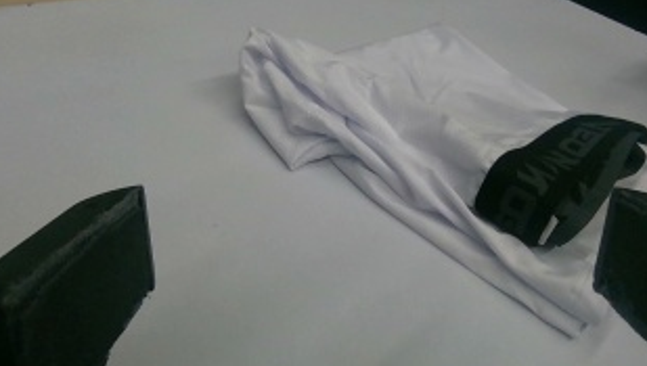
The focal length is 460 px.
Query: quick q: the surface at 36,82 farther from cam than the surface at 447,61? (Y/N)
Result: N.
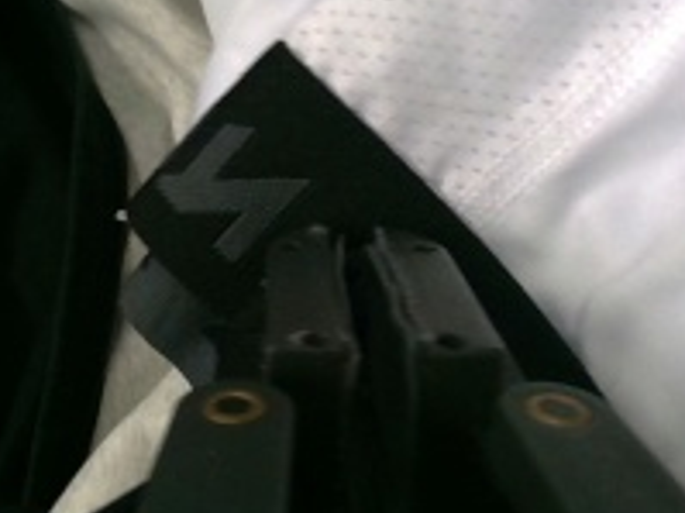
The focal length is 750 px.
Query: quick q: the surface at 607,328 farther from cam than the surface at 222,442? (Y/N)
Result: Y.
